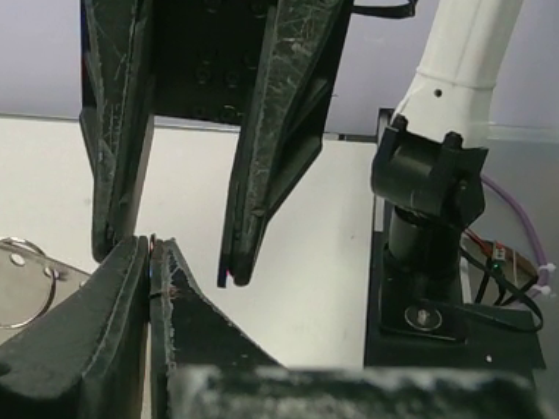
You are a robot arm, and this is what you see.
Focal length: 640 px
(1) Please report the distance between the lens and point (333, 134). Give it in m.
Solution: Approximately 0.913 m
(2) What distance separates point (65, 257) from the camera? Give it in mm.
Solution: Approximately 649 mm
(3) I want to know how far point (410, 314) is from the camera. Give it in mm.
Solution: Approximately 586 mm
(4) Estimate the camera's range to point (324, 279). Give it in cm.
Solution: Approximately 63.6 cm
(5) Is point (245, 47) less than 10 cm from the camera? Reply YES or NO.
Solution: NO
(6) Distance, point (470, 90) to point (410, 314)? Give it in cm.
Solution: Approximately 19.9 cm
